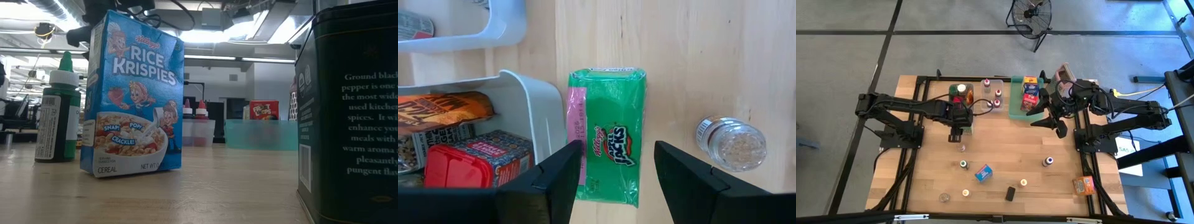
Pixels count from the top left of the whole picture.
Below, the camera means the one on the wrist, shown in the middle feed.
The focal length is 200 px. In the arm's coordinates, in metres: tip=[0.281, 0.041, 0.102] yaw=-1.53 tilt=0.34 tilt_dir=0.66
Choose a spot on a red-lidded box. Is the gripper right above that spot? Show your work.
Red-lidded box: at (466, 162)
Going straight down, the gripper lands at: (617, 149)
Error right in the picture ≈ -0.131 m
Error up in the picture ≈ -0.026 m
Picture right, in the arm's axes = (cos(yaw), sin(yaw)) = (cos(-1.53), sin(-1.53)) = (0.041, -0.999)
Picture up, in the arm's axes = (-sin(yaw), cos(yaw)) = (0.999, 0.041)
Move = error right * picture right + error up * picture up = -0.131 * (0.041, -0.999) + (-0.026) * (0.999, 0.041) = (-0.031, 0.130) m
New position = tip + move = (0.281, 0.041) + (-0.031, 0.130) = (0.250, 0.171) m
Distance to move = sqrt((-0.031)^2 + 0.130^2) = 0.134 m
Lined up (within 0.02 m)? 0.134 >= 0.02, so no
